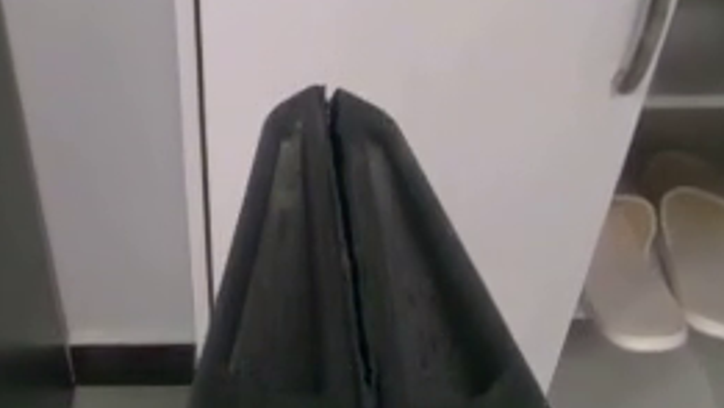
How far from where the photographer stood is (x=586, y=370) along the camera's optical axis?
0.972 m

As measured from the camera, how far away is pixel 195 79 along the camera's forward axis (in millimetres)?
470

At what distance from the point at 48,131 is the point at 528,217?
0.468 m

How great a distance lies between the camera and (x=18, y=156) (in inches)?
30.64

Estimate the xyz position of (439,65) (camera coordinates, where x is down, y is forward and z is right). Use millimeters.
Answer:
(-73, 485, 39)

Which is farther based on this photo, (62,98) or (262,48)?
(62,98)

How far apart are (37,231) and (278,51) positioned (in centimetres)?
48.3

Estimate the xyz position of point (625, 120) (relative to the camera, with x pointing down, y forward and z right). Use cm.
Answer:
(-4.7, 52.8, 14.2)

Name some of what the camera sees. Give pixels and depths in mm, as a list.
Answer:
- slim metal handle (644, 12): 475 mm
- closed door (439, 65): 485 mm

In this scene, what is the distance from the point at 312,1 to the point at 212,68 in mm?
63

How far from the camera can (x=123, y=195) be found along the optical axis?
891mm

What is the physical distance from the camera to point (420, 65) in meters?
0.483

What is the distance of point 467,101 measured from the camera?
1.653 feet

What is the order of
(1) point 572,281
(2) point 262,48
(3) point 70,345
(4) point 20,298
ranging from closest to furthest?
(2) point 262,48, (1) point 572,281, (4) point 20,298, (3) point 70,345

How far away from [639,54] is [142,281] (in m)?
0.635

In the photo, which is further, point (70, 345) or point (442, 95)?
point (70, 345)

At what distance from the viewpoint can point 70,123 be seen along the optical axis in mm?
823

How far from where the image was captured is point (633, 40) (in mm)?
488
